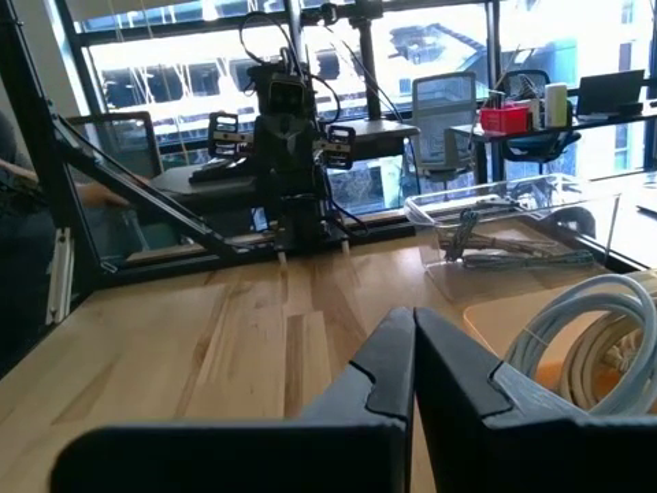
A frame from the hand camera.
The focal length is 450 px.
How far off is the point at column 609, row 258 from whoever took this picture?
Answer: 0.529 meters
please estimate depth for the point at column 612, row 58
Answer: 3.648 meters
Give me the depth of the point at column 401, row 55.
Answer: 3.494 meters
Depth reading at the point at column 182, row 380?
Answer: 0.467 meters
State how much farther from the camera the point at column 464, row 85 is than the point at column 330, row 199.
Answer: 2.536 meters
